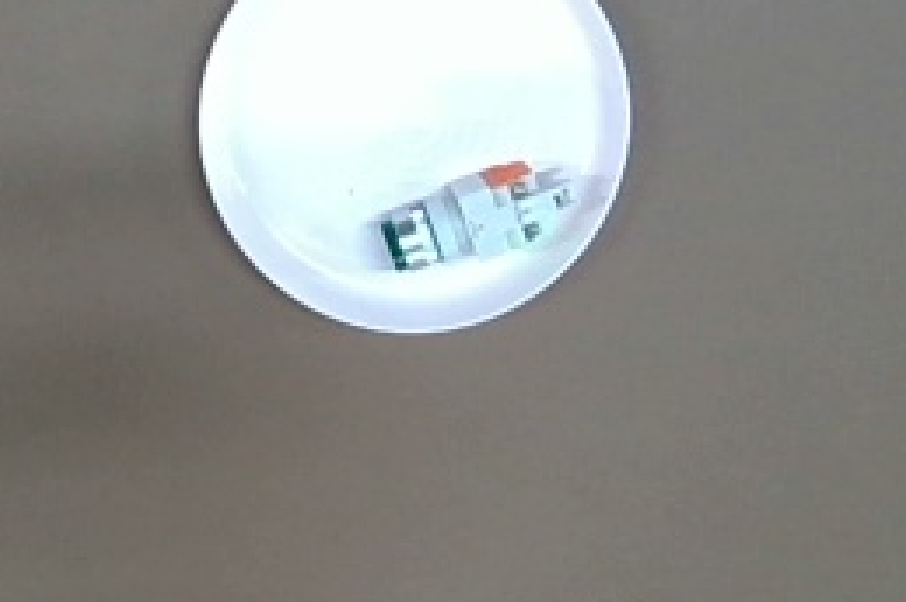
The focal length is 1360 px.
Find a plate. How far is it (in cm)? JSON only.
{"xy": [414, 47], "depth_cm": 59.2}
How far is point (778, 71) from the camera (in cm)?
59.4
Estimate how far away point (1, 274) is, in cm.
61.2
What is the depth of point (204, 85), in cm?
58.6
